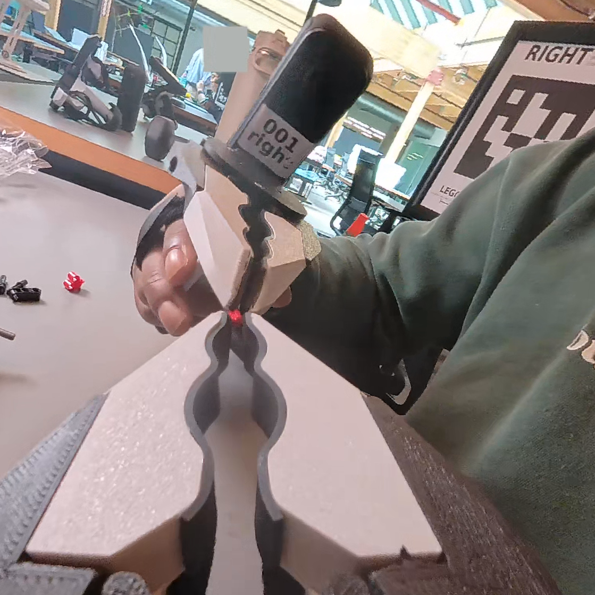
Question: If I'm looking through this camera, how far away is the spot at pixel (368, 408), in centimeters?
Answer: about 9.3 centimeters

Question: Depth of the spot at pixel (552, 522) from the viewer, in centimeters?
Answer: about 20.9 centimeters

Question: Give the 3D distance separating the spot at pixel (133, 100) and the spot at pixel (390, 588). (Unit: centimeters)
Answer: about 99.1 centimeters

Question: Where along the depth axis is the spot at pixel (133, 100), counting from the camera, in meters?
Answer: about 0.882 meters

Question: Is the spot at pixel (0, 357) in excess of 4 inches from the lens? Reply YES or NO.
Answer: YES

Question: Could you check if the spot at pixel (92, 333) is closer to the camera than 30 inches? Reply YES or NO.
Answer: YES

